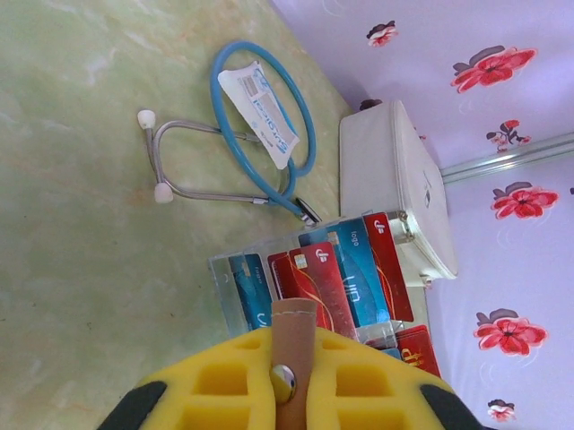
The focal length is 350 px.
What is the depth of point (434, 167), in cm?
64.8
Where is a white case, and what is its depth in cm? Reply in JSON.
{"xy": [391, 176], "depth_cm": 45.0}
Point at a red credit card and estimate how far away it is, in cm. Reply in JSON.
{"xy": [381, 241], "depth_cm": 27.4}
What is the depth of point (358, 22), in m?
0.494
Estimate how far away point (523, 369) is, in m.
0.639
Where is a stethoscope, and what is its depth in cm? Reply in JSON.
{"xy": [164, 192], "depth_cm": 23.0}
